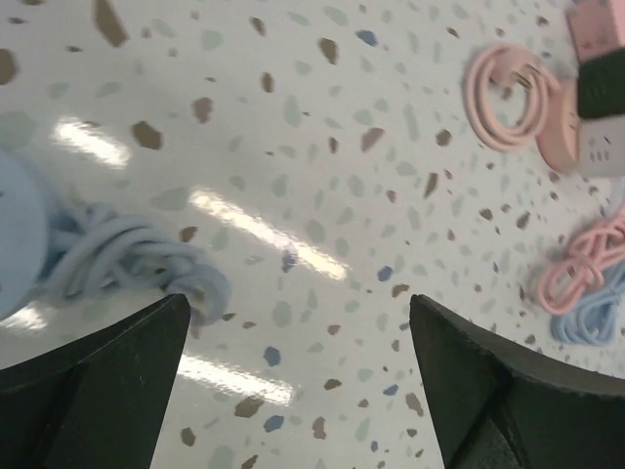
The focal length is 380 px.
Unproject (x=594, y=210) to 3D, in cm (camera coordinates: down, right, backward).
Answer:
(-3.4, 34.2, -46.8)

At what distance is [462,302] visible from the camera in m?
0.368

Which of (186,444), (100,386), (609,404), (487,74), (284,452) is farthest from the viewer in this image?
(487,74)

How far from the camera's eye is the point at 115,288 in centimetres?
21.2

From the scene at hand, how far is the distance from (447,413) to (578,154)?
0.390m

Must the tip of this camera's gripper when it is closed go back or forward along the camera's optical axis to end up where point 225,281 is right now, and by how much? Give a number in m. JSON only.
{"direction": "forward", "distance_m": 0.101}

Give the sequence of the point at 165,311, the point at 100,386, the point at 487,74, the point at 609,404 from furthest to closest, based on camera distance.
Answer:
the point at 487,74
the point at 165,311
the point at 100,386
the point at 609,404

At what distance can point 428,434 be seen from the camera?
1.168 feet

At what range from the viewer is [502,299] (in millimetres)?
395

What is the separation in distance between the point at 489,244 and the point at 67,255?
35.5cm

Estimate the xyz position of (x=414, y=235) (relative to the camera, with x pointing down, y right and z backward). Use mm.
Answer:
(-2, 84, -335)

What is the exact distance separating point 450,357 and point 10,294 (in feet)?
0.746

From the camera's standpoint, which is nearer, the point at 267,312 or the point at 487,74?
the point at 267,312

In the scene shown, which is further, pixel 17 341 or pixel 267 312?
pixel 267 312

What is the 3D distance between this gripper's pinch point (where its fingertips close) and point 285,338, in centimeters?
14.4

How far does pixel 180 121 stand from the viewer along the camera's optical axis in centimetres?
24.0

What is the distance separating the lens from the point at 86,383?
0.081m

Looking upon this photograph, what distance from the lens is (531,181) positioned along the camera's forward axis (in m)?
0.407

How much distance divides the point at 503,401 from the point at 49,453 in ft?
0.289

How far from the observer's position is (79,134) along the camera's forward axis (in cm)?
21.5

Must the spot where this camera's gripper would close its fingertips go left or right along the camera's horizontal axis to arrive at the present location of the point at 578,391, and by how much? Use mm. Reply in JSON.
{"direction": "right", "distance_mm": 50}

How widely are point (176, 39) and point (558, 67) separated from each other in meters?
0.404

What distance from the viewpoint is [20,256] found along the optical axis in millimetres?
206

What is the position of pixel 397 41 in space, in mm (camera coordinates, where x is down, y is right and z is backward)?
(-163, 66, -315)

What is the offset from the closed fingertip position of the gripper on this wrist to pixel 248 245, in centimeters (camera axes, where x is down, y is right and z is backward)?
(-1.9, -4.1, -11.7)

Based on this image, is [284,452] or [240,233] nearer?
[240,233]

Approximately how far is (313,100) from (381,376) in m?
0.233
